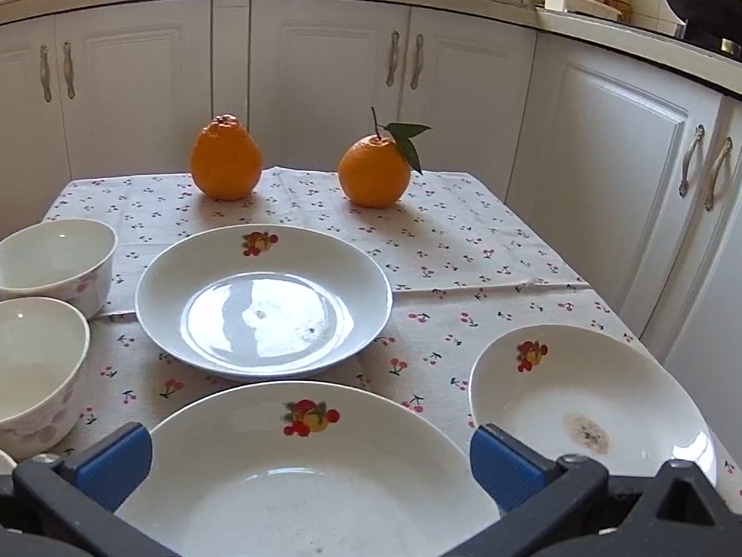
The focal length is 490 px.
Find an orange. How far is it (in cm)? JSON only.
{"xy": [224, 159], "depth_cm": 49.1}
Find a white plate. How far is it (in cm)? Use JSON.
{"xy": [250, 301], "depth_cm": 37.2}
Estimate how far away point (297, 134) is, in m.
1.144
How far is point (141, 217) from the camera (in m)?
0.487
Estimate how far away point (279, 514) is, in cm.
22.6
